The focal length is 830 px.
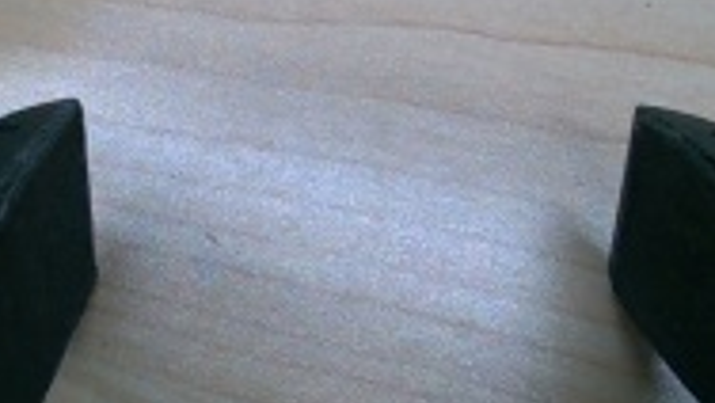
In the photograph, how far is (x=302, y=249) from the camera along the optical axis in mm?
107

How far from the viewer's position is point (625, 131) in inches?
4.65

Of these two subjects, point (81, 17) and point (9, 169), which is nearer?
point (9, 169)

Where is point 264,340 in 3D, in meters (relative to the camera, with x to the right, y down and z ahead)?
(-0.012, 0.017, 0.102)

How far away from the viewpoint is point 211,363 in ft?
0.329

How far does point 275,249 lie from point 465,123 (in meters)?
0.032

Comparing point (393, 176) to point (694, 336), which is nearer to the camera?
point (694, 336)

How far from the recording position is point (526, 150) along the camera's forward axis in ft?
0.379

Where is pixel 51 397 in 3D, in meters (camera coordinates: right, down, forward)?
(-0.036, 0.023, 0.097)

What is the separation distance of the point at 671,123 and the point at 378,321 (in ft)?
0.134

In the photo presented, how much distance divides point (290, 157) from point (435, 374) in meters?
0.034

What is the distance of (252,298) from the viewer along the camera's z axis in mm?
104

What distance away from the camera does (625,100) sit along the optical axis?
12.0cm

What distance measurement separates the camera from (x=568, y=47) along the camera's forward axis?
0.123 meters

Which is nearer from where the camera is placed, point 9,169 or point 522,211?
point 9,169

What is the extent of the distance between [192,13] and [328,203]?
0.037 metres

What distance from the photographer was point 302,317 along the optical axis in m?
0.103

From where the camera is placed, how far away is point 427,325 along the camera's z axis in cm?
10.5

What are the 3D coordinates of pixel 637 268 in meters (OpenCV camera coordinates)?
(0.030, 0.007, 0.092)

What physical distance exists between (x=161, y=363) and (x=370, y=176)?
0.036m

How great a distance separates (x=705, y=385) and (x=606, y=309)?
0.083 ft
